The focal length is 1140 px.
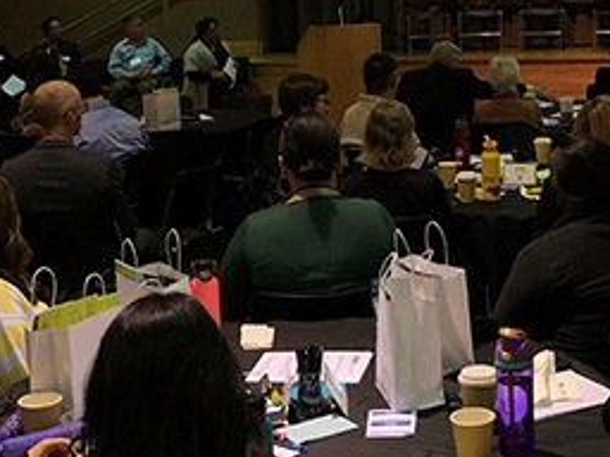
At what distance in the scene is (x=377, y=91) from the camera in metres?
6.19

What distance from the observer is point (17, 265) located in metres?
3.20

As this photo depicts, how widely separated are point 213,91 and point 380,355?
8.48 m

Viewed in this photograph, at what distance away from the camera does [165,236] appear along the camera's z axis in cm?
555

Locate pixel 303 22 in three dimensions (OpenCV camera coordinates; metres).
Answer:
(-0.02, -2.41, 13.33)

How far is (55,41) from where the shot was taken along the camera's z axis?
41.1ft

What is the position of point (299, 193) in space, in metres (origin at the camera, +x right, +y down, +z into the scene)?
(-0.02, -0.11, 3.55)

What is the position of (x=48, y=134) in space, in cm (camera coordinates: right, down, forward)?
(-105, -40, 488)

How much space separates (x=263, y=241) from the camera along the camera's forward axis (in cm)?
342

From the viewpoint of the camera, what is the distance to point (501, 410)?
94.4 inches

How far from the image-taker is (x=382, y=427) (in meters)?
2.53

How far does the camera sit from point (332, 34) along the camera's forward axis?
412 inches

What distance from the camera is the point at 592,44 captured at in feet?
39.5

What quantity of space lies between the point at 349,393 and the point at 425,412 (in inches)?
8.9

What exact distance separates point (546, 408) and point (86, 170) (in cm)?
257
